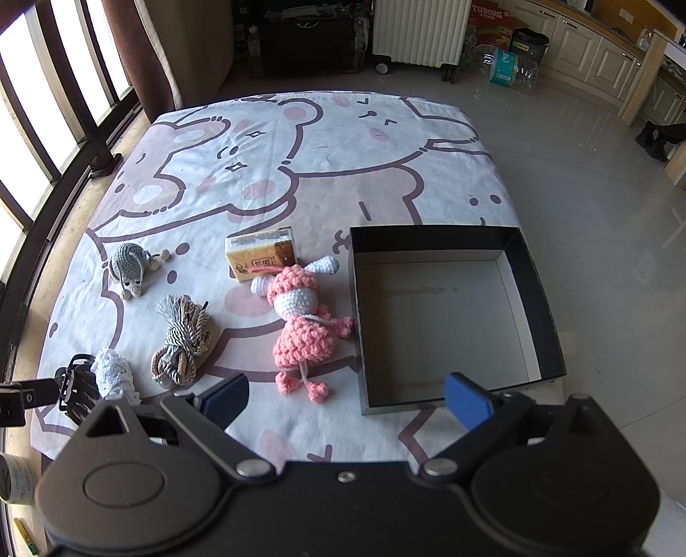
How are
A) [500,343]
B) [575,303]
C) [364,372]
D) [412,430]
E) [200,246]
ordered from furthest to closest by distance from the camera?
[575,303] → [200,246] → [500,343] → [412,430] → [364,372]

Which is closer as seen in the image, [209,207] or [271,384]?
[271,384]

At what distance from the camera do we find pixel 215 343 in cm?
32.8

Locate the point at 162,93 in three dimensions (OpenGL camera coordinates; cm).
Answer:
(-44.3, 48.6, -54.5)

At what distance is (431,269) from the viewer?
375 mm

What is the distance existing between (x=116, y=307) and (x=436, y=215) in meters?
0.456

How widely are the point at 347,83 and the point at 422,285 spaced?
3.185 feet

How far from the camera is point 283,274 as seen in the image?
0.318 meters

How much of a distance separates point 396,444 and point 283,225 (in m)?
0.297

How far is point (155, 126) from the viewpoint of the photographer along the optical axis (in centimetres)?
56.0

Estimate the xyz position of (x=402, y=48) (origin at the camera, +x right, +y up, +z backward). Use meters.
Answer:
(0.203, 0.950, -0.929)

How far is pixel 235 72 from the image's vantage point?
99.7 cm

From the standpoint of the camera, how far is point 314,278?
0.321 meters

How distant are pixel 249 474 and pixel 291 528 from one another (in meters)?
0.015

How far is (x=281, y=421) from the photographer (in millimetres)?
294

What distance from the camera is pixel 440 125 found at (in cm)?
53.9

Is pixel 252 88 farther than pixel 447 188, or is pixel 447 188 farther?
pixel 252 88
